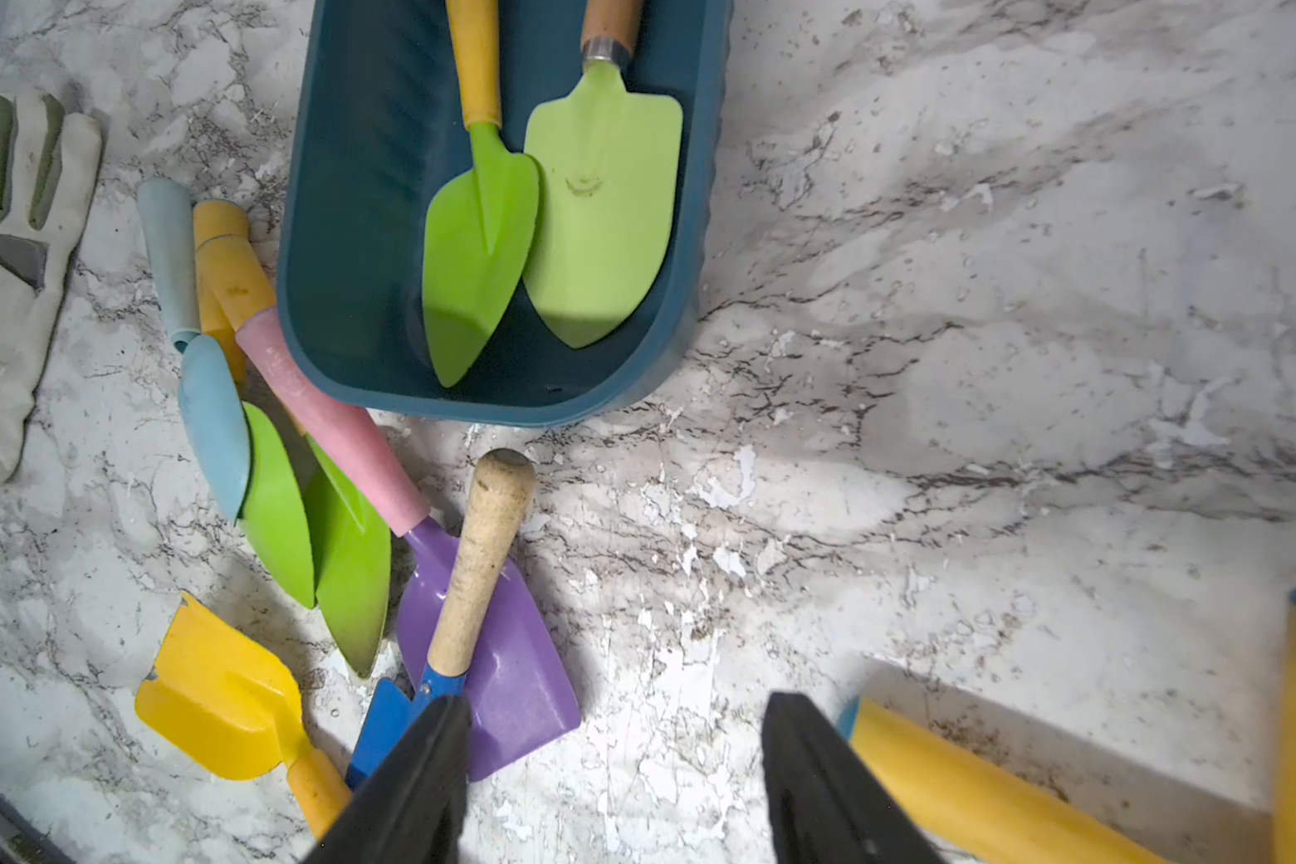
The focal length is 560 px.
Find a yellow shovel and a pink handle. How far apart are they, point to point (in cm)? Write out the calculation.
Yellow shovel: at (218, 694), depth: about 28.4 cm
Pink handle: at (340, 427), depth: about 21.9 cm
Gap in the image plane: about 15.8 cm
Depth gap = 28.4 - 21.9 = 6.5 cm
Total distance = sqrt(gap in the image plane^2 + depth gap^2) = sqrt(15.8^2 + 6.5^2) = 17.1 cm
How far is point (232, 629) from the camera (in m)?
0.272
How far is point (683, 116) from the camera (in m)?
0.216
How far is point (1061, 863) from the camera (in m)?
0.149
